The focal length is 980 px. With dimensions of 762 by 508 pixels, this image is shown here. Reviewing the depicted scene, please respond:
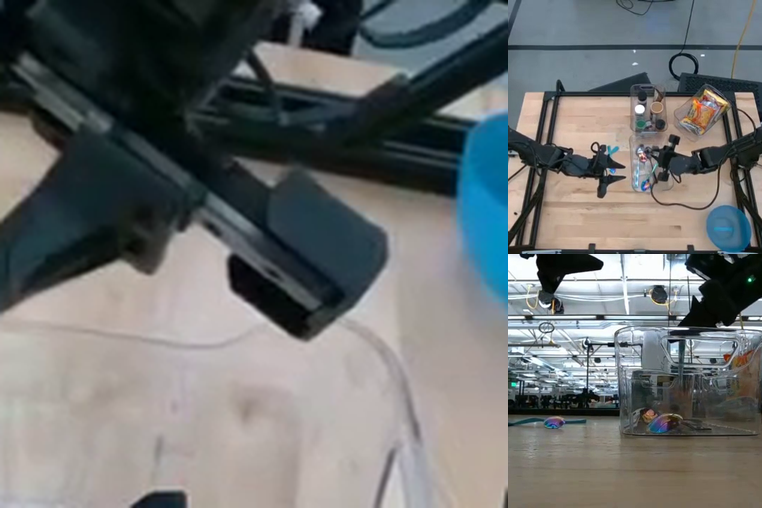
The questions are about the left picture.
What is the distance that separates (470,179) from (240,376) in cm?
16.1

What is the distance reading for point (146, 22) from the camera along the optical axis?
23.9 cm

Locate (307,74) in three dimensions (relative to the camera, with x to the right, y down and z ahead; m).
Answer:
(0.037, -0.125, 0.702)

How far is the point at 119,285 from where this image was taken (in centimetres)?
48.8

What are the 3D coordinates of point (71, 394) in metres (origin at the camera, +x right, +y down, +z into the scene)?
(-0.079, 0.061, 0.421)

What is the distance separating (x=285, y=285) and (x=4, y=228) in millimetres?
73

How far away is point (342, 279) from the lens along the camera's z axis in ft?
0.765

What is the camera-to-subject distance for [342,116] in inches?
24.01

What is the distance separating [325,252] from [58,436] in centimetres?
20.6

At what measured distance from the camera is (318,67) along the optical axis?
71.3 centimetres

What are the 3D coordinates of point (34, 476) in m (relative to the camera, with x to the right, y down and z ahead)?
(-0.087, 0.088, 0.380)

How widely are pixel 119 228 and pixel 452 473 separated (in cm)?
23.4

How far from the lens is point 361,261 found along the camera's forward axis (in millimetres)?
235

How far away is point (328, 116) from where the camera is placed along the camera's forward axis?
24.30 inches

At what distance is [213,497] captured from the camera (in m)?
0.387

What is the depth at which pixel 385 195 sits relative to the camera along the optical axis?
1.980ft
